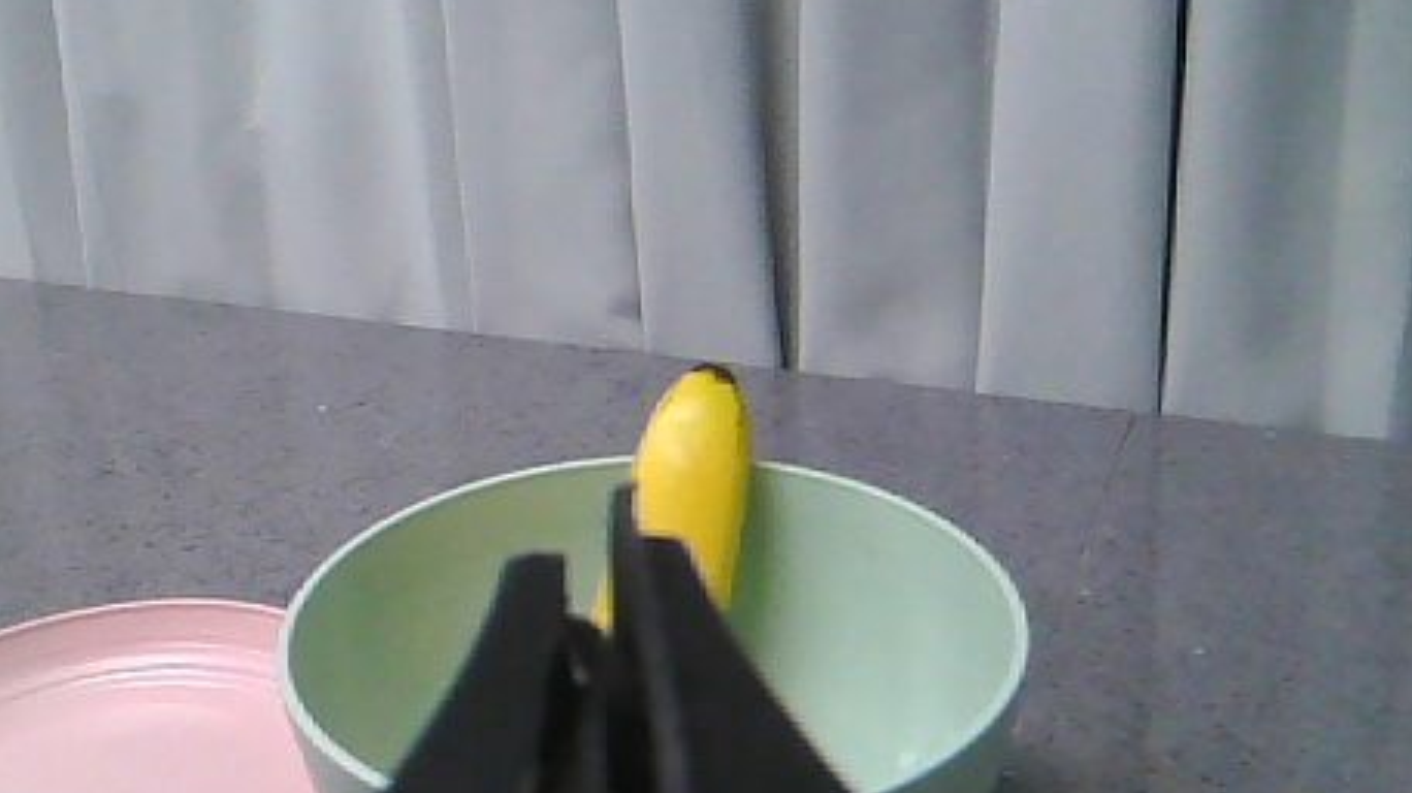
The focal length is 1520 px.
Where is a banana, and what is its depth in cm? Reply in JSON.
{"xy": [695, 450], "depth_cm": 47.4}
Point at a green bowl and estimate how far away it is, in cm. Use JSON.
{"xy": [874, 614], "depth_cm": 47.1}
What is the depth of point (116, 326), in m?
1.01
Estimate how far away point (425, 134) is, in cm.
92.4
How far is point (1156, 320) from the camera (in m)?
0.77
